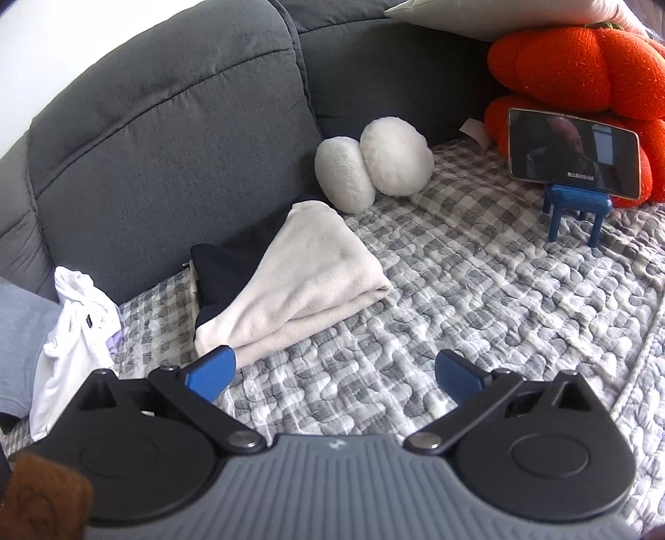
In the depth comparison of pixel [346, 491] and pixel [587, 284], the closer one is pixel [346, 491].
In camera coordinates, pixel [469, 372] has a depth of 0.095 meters.
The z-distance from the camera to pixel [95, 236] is 0.383 meters.
